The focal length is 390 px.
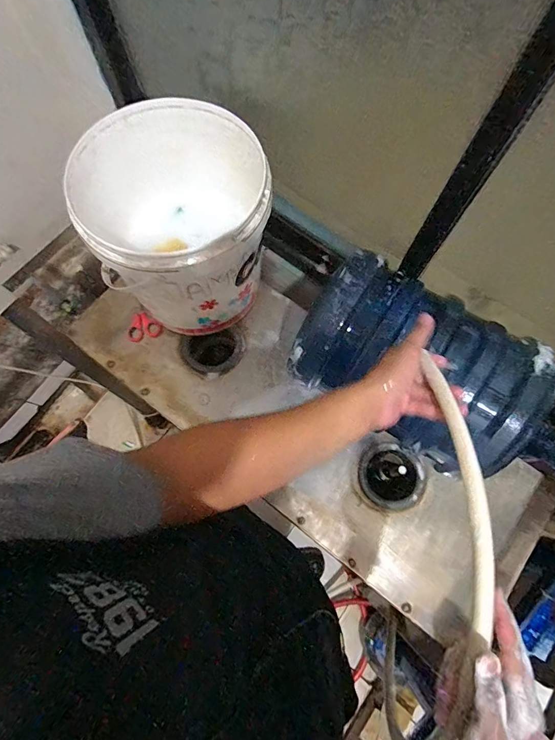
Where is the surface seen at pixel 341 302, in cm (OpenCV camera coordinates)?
(9.4, -9.9, 57.3)

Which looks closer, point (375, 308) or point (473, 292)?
point (375, 308)

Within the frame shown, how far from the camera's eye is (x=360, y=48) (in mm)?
445

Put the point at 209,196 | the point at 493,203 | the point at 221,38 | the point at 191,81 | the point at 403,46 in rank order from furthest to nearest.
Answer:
the point at 493,203
the point at 209,196
the point at 191,81
the point at 221,38
the point at 403,46

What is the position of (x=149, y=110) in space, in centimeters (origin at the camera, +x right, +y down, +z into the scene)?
(-20.9, -42.3, 63.1)

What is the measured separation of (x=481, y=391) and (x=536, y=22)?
1.282 ft

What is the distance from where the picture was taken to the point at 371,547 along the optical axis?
0.71 m

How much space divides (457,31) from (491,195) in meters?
0.74

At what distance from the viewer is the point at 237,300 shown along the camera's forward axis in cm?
75.7

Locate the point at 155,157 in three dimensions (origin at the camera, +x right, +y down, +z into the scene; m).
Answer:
(-0.221, -0.385, 0.704)

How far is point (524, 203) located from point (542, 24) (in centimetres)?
73.8

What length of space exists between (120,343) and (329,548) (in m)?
0.59

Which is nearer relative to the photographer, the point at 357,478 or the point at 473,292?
the point at 357,478

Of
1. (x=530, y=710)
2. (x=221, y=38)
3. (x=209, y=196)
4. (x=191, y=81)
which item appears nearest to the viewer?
(x=530, y=710)

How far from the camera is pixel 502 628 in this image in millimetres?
345

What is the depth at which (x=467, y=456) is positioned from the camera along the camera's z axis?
0.40 m

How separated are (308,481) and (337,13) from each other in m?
0.69

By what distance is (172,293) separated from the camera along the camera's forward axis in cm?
64.5

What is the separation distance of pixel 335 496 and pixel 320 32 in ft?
2.29

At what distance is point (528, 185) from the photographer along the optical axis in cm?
94.9

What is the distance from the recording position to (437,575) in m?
0.73

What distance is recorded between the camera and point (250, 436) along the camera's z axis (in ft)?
1.31

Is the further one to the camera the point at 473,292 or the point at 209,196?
the point at 473,292
